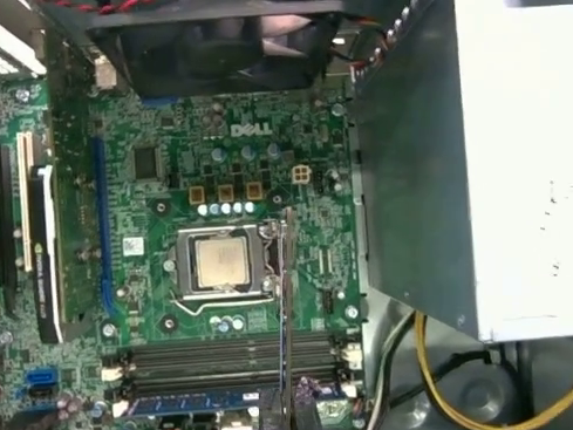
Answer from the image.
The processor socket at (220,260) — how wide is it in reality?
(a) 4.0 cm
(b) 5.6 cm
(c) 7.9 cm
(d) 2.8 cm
b

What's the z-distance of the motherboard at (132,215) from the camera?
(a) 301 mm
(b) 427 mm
a

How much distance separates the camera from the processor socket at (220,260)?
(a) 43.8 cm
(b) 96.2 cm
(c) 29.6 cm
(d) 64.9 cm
c

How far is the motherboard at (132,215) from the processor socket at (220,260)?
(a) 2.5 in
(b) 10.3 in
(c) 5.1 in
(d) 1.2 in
a

